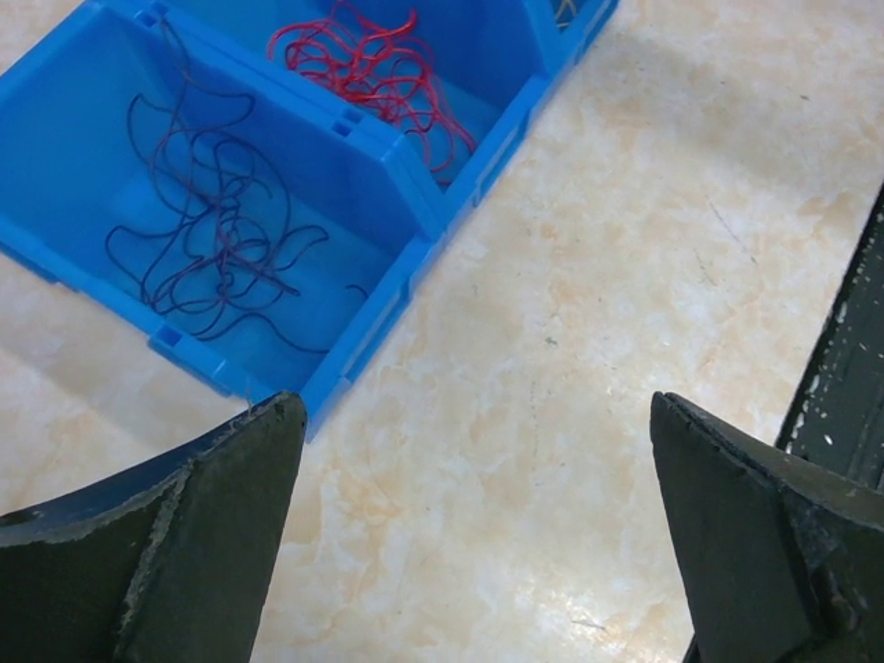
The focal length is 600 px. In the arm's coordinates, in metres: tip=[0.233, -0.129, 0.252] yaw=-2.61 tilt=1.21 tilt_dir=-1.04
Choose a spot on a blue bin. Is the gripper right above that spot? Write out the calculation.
Blue bin: at (44, 169)
Going straight down, the gripper lands at: (471, 492)
Offset right in the image ≈ -0.259 m
Offset up in the image ≈ 0.180 m
Image right, in the arm's axes = (cos(yaw), sin(yaw)) = (cos(-2.61), sin(-2.61)) = (-0.862, -0.507)
Image up, in the arm's axes = (-sin(yaw), cos(yaw)) = (0.507, -0.862)
Move = offset right × image right + offset up × image up = -0.259 × (-0.862, -0.507) + 0.180 × (0.507, -0.862) = (0.315, -0.024) m
Target = tip + move = (0.233, -0.129) + (0.315, -0.024) = (0.548, -0.153) m
Length of the move = √(0.315² + (-0.024)²) = 0.316 m
Lined up (within 0.02 m)? 0.316 ≥ 0.02, so no
